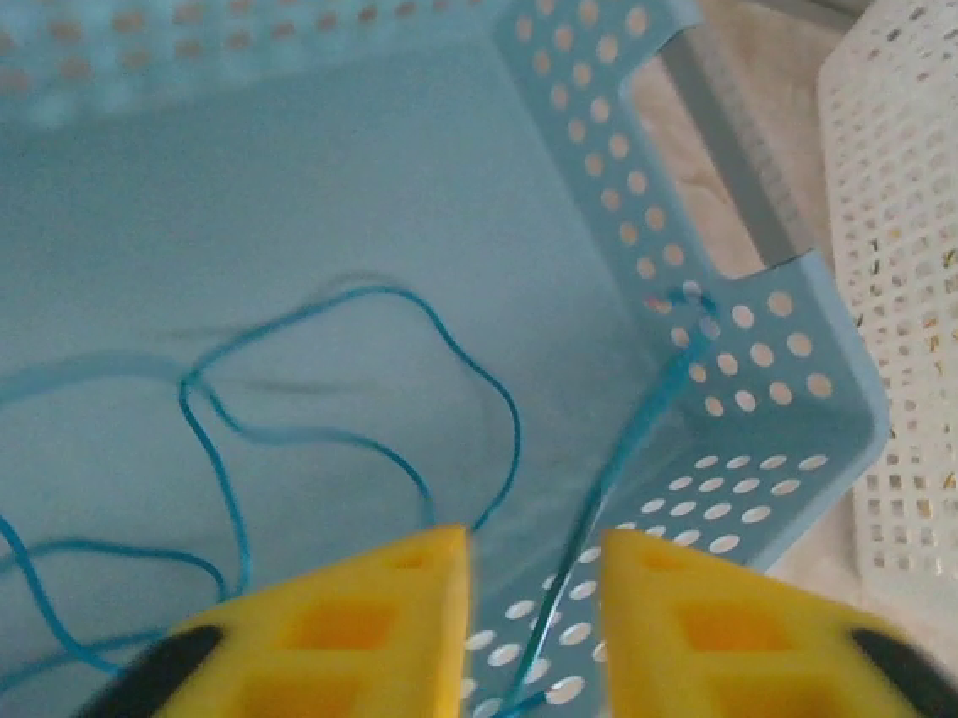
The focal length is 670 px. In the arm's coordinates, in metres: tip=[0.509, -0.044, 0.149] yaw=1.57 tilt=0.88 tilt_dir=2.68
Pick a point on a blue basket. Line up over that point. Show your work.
Blue basket: pixel (744, 465)
Going straight down, the gripper lands at: (333, 543)
Error right in the image ≈ 0.124 m
Error up in the image ≈ 0.026 m
Image right, in the arm's axes = (cos(yaw), sin(yaw)) = (cos(1.57), sin(1.57)) = (0.001, 1.000)
Image up, in the arm's axes = (-sin(yaw), cos(yaw)) = (-1.000, 0.001)
Move = error right × image right + error up × image up = 0.124 × (0.001, 1.000) + 0.026 × (-1.000, 0.001) = (-0.026, 0.124) m
Target = tip + move = (0.509, -0.044) + (-0.026, 0.124) = (0.483, 0.080) m
Distance to move = √((-0.026)² + 0.124²) = 0.127 m
Lined up to begin with (within 0.02 m)? 0.127 ≥ 0.02, so no
